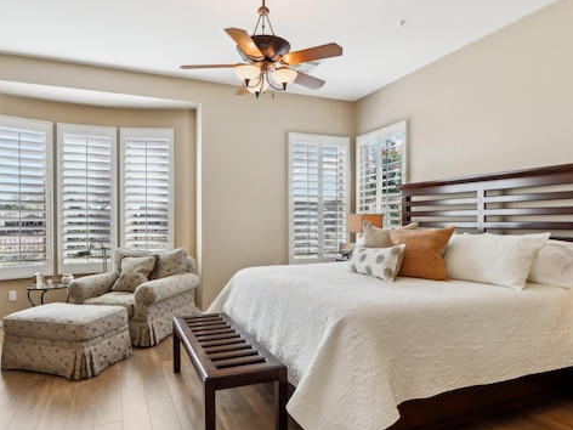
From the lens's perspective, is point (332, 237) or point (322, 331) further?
point (332, 237)

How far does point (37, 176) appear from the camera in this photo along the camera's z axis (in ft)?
14.2

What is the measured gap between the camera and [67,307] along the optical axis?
319cm

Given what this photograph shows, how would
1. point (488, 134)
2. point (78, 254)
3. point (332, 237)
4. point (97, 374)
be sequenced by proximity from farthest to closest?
point (332, 237)
point (78, 254)
point (488, 134)
point (97, 374)

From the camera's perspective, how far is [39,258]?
433 cm

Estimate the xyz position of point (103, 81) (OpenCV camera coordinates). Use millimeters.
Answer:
(-2086, -1512, 4183)

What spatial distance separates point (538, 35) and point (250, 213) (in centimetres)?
343

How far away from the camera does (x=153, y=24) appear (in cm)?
331

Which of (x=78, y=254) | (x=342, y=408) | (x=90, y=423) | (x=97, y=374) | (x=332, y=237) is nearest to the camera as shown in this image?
(x=342, y=408)

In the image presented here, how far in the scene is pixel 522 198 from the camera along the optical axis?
3.26m

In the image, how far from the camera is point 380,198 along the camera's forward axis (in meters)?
5.01

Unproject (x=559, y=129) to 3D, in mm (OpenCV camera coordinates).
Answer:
(2192, -690, 3140)

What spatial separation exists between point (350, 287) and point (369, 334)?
60cm

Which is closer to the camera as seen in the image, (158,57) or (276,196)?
(158,57)

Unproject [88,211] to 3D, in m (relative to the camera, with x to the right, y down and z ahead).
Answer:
(-2.49, -0.04, 4.59)

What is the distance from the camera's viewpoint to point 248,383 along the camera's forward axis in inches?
77.2

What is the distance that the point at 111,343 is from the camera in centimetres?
312

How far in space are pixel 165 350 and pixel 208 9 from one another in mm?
3076

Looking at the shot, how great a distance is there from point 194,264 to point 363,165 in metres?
2.69

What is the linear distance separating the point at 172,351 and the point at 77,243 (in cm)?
224

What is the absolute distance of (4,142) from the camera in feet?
13.7

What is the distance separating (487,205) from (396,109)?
180cm

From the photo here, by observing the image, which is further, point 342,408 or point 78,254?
point 78,254
